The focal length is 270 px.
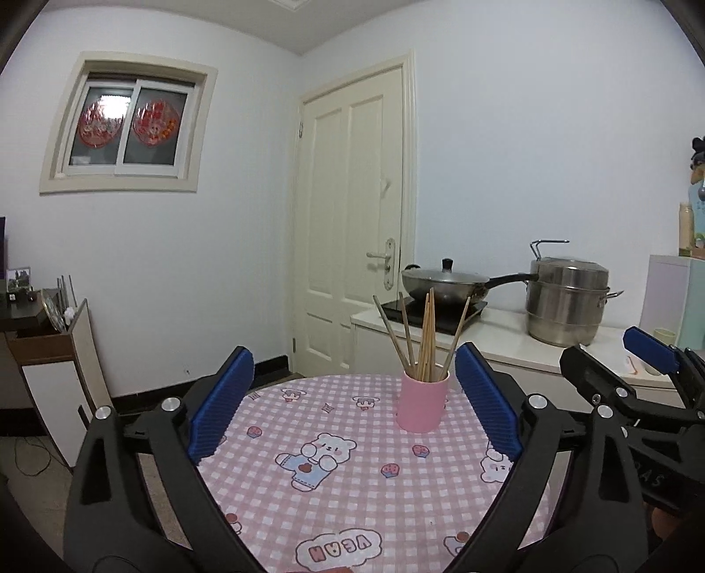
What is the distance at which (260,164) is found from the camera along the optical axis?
1.65m

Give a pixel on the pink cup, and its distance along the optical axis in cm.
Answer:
[422,401], 39.2 cm

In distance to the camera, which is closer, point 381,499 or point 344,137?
point 381,499

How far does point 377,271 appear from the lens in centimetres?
139.0

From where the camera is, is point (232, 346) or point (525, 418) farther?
point (232, 346)

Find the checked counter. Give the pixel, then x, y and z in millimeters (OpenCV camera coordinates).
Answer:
[335,498], at (-25, 289, 258)

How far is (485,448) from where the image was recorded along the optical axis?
33.9 cm

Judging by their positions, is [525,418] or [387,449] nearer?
[525,418]

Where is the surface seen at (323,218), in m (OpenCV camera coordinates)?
(-0.193, -0.320, 1.626)

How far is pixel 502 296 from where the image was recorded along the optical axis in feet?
3.27

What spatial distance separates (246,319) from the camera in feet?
5.62

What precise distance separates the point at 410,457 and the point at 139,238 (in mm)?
1552

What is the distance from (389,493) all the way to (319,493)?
91 millimetres

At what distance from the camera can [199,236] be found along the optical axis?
4.648 feet

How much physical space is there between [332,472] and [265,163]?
1.80 meters

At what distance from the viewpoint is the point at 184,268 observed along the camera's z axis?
136.1cm

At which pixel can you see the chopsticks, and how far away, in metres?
[425, 337], 0.470 metres

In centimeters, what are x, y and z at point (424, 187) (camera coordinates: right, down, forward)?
(31.9, -38.3, 118.2)

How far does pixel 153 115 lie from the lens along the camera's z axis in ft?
3.60

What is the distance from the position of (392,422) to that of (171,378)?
5.007 feet
